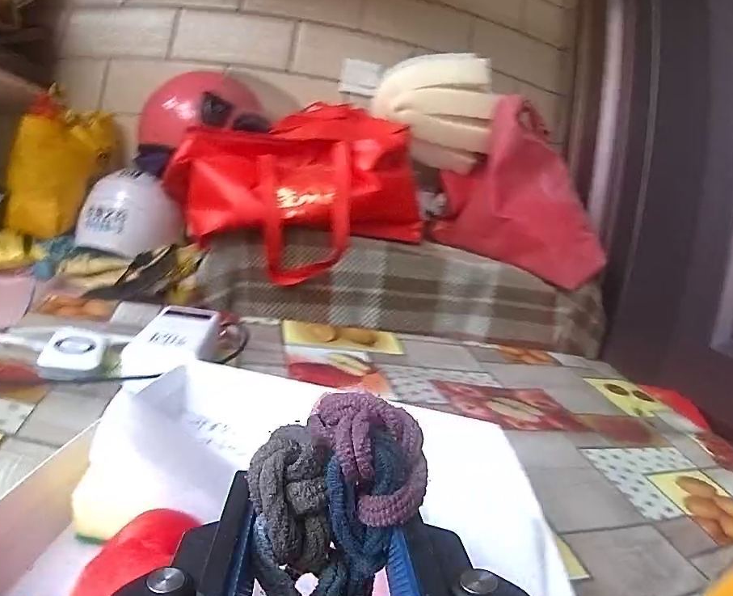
real distance the helmet seen at (123, 217) to pixel (674, 573)	0.894 m
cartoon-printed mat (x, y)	can't see any cartoon-printed mat
